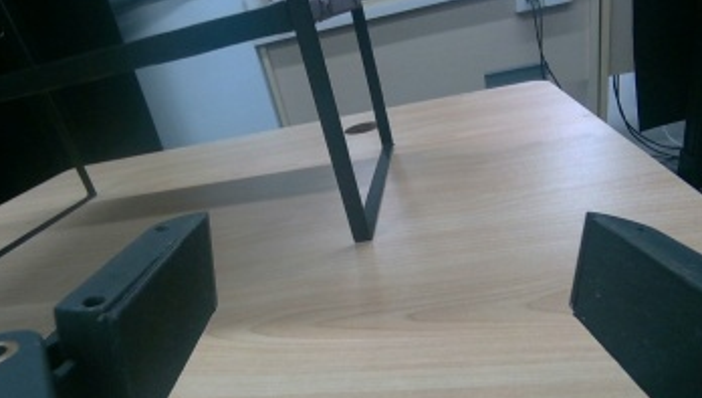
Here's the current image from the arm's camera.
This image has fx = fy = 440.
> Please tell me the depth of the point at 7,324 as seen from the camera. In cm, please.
29.6 cm.
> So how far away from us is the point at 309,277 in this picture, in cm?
26.5 cm.
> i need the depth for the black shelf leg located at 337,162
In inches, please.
10.4 in.
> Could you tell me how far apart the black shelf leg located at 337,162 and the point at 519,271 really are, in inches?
4.7 in.
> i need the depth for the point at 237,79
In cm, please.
175.8 cm.
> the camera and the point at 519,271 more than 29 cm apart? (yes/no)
No.
